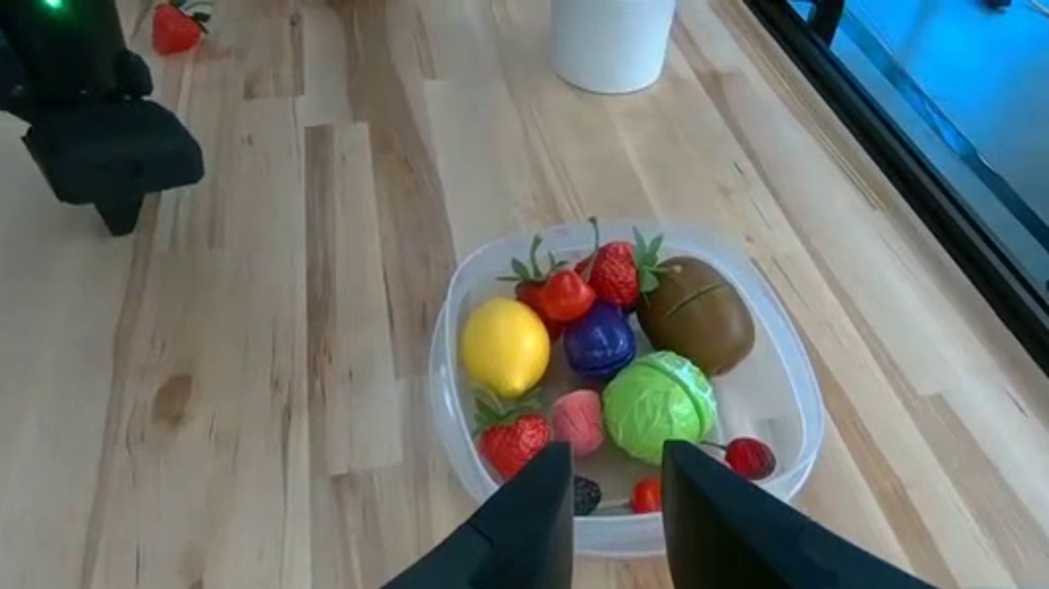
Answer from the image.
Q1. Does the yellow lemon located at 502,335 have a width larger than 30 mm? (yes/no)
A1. Yes.

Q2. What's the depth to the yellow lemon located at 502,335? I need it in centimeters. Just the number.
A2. 30.5

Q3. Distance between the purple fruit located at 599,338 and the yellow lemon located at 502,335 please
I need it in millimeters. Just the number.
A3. 47

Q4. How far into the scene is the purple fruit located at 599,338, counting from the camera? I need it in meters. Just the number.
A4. 0.313

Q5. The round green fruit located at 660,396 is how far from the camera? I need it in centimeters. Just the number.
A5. 28.9

